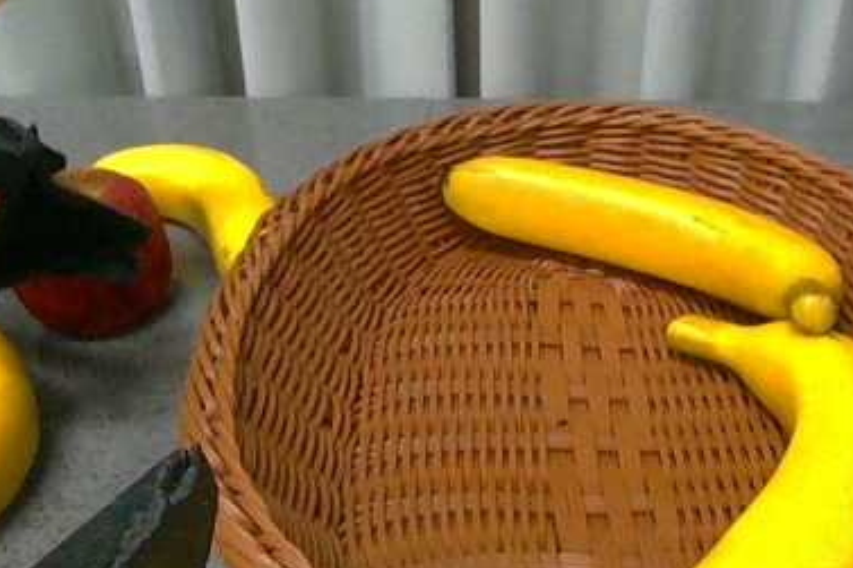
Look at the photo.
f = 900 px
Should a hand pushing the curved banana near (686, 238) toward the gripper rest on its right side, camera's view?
Yes.
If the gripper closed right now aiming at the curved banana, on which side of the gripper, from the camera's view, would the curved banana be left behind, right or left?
Right.
